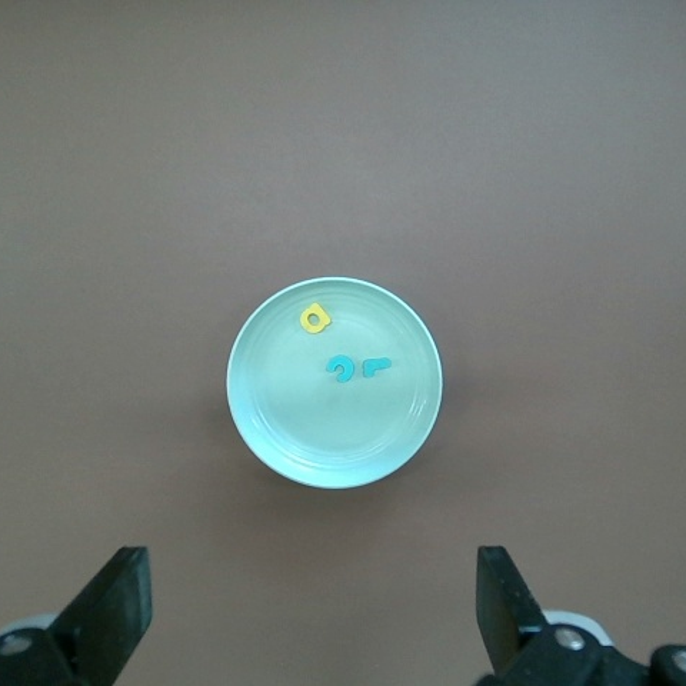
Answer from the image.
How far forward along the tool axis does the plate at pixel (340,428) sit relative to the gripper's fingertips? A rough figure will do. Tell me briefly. Roughly 37 cm ahead of the tips.
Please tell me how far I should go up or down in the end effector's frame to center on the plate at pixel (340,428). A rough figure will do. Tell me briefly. Move 5 cm down.
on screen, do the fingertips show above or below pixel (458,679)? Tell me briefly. The fingertips appear above pixel (458,679) in the picture.
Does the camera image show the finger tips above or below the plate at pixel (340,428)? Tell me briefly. In the camera image, the finger tips are below the plate at pixel (340,428).
